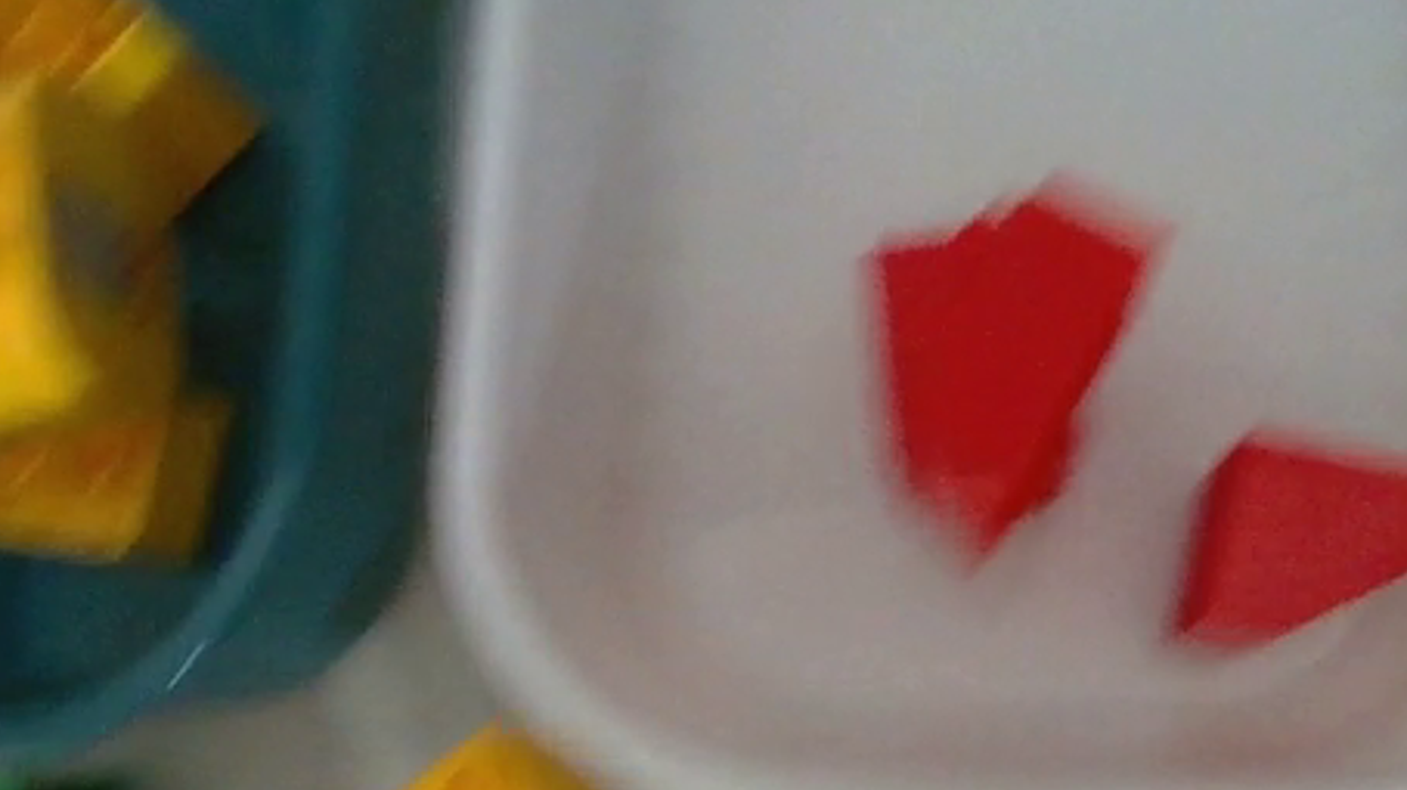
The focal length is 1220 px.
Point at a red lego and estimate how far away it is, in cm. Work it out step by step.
Position in the image: (1306, 528)
Opposite edges: (1196, 529), (1406, 572)
Size in the image = sqrt((1406 - 1196)^2 + (572 - 529)^2) = 214 px
True size: about 3.2 cm
Depth = focal length * true size / size in the image = 1220 * 3.2 / 214 = 18.2 cm
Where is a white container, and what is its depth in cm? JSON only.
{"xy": [1352, 32], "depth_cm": 22.6}
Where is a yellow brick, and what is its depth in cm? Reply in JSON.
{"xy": [66, 17], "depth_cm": 22.5}
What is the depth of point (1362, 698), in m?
0.208
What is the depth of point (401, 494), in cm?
22.4
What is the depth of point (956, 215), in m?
0.233
